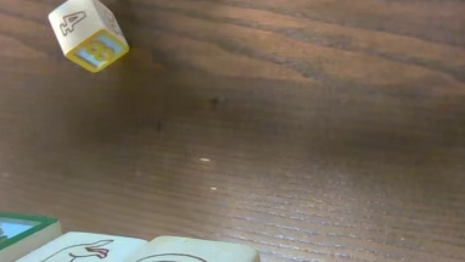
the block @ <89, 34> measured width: 0.037m.
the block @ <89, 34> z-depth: 0.224m.
